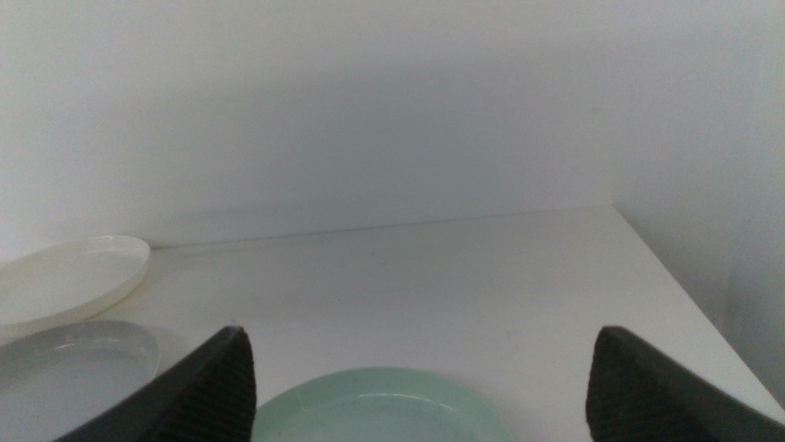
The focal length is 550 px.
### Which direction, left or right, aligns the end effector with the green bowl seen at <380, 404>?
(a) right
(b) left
(b)

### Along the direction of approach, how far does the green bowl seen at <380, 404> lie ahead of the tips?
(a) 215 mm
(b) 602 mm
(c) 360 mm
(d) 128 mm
(a)

